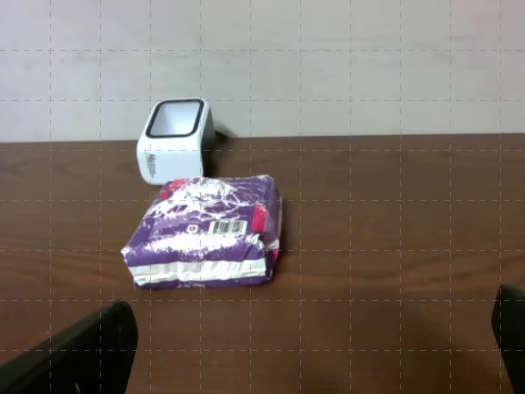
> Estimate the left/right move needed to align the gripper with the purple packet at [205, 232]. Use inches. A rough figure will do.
3 inches to the left
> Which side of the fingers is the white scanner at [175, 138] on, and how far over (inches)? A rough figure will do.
7 inches to the left
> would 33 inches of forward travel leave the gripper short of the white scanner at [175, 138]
no
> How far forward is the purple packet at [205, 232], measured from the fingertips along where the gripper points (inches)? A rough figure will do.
8 inches
